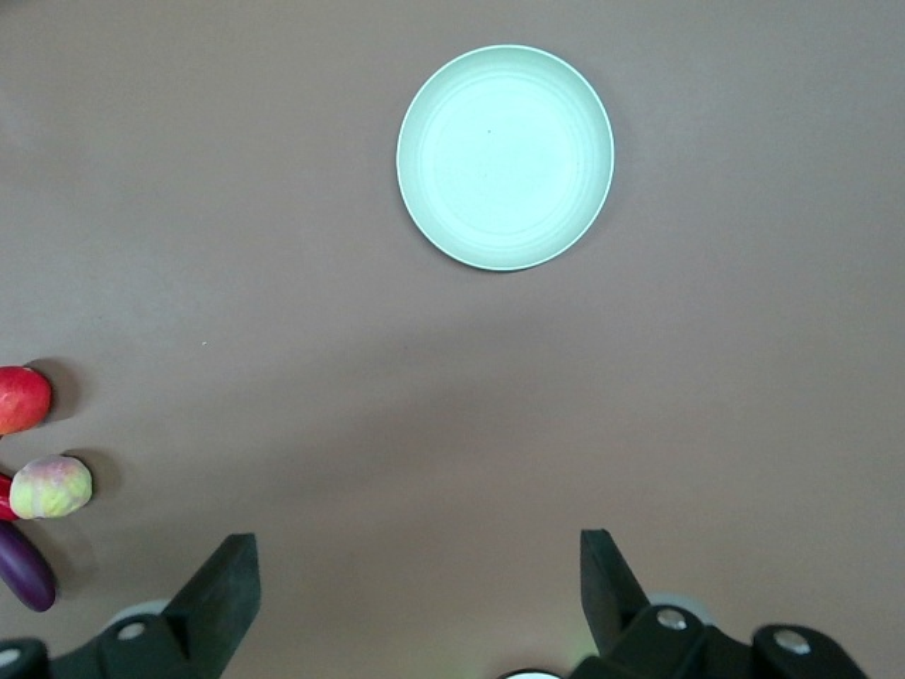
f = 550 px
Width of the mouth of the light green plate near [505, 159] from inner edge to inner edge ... 20.9 cm
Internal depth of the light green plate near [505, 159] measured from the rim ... 1.3 cm
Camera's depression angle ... 79°
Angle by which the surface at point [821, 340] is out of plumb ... 90°
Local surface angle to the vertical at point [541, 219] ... 87°
